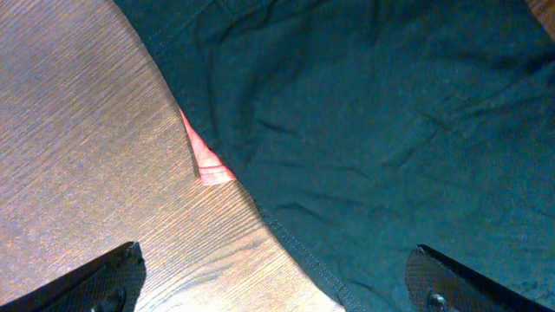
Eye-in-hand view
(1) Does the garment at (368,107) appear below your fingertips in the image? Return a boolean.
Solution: False
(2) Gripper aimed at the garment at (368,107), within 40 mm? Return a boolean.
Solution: False
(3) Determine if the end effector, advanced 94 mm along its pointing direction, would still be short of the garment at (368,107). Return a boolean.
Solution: True
